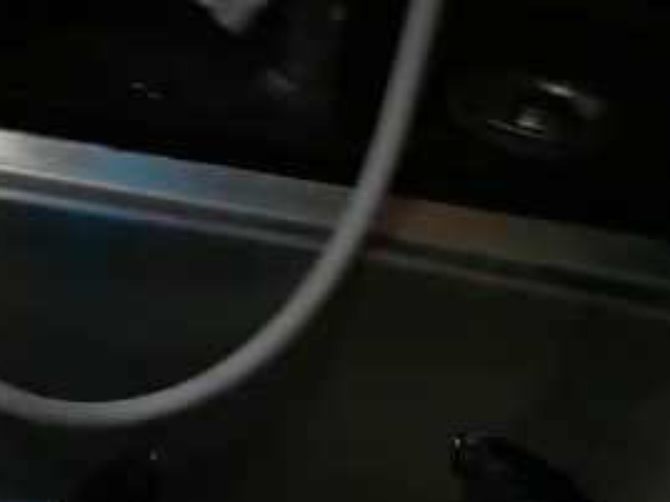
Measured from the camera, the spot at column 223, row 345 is 17.2 inches away.
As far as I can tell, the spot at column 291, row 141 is 16.9 inches from the camera.
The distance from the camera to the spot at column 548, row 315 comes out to 16.7 inches.
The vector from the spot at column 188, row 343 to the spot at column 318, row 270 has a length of 2.7 inches.
